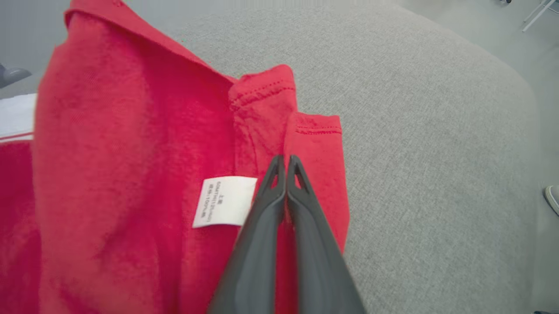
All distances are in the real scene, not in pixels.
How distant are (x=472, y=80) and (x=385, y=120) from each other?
7.07 inches

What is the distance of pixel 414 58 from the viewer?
10.62 inches

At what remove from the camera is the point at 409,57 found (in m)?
0.269

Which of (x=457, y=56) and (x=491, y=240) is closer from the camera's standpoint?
(x=491, y=240)

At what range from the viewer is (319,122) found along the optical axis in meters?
0.169

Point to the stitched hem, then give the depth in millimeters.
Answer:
[319, 130], 163 millimeters

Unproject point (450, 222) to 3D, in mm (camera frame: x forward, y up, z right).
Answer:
(157, -56, 129)

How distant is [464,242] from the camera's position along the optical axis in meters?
0.152

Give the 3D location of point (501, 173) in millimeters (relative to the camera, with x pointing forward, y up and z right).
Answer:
(198, -23, 216)

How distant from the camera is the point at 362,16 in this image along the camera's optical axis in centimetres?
32.0

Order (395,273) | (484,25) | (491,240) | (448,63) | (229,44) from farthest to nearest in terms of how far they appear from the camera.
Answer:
1. (484,25)
2. (448,63)
3. (229,44)
4. (491,240)
5. (395,273)

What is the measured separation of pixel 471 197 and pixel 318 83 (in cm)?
16.7

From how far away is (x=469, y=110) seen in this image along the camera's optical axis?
0.764ft

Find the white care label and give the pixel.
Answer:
(225, 201)

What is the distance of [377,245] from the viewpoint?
0.137m

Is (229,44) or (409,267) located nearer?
(409,267)

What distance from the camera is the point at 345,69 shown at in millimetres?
232

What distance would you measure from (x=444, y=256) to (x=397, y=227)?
0.127 feet

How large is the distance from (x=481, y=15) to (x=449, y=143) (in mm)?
2022
